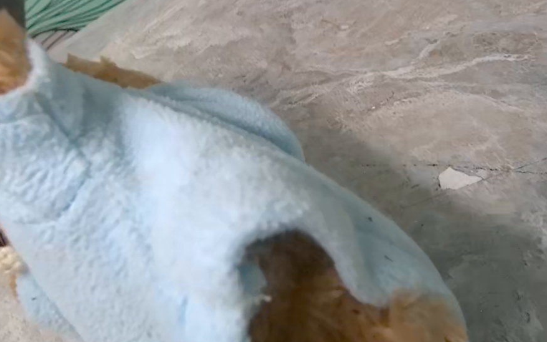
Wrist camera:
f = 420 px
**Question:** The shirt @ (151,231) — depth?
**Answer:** That's 89 millimetres.

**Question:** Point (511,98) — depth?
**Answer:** That's 274 millimetres.

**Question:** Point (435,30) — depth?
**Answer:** That's 342 millimetres.

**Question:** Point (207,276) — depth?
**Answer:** That's 77 millimetres.

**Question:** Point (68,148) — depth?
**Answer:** That's 83 millimetres.

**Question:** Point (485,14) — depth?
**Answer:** That's 335 millimetres.

